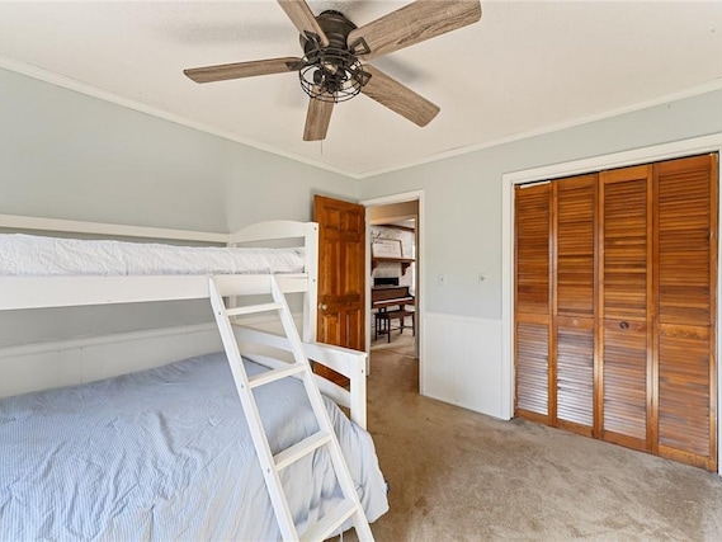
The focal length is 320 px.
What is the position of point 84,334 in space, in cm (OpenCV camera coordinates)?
(-172, 39, 202)

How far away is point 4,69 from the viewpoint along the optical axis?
1789mm

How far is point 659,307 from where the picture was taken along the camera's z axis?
85.7 inches

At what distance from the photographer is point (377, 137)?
282 centimetres

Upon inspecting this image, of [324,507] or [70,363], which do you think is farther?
[70,363]

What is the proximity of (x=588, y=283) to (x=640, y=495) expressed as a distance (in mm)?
1337

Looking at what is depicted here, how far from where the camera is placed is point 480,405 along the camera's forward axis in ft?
9.58

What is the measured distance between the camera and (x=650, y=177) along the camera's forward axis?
2.21 metres

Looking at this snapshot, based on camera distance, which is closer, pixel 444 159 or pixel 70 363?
pixel 70 363

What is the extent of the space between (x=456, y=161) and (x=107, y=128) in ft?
9.04

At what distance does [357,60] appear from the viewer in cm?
137

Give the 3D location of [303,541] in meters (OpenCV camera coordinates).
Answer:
(-0.20, 0.95, 1.14)

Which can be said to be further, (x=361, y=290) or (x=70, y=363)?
(x=361, y=290)

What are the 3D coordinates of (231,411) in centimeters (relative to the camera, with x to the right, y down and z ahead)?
(-57, 62, 142)

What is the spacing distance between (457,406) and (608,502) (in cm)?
134

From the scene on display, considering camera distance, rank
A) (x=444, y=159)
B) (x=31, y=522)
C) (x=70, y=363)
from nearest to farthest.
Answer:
1. (x=31, y=522)
2. (x=70, y=363)
3. (x=444, y=159)

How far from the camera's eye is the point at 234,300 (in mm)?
2658

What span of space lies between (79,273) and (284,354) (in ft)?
6.05

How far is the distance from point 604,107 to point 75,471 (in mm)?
3414

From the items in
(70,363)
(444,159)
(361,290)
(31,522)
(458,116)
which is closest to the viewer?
(31,522)

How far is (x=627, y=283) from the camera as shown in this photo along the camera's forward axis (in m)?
2.30

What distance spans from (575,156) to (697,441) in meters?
2.06

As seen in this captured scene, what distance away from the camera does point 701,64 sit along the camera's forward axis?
1798 mm
